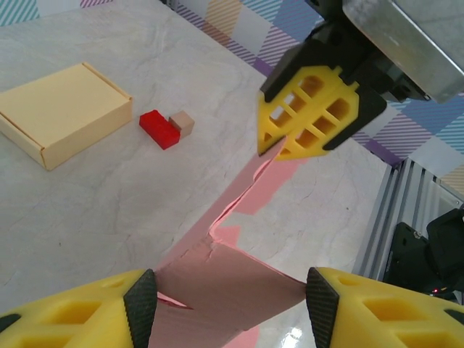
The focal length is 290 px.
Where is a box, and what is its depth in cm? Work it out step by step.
Pixel: (59, 114)
Edges: (43, 77), (86, 147)
Size in pixels = √((86 - 43)² + (147 - 77)²) = 82 px
Physical size ≈ 11.4 cm
Depth = focal length · physical size / size in pixels = 290 · 11.4 / 82 = 40.3 cm
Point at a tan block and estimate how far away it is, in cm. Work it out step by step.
Pixel: (181, 119)
Edges: (176, 114), (190, 133)
Size in pixels = √((190 - 176)² + (133 - 114)²) = 24 px
Physical size ≈ 3.9 cm
Depth = focal length · physical size / size in pixels = 290 · 3.9 / 24 = 47.1 cm
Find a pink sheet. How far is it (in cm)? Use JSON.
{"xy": [226, 291], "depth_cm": 9.9}
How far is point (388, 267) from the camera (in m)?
0.46
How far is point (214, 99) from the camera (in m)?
0.55
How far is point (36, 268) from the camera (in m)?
0.30
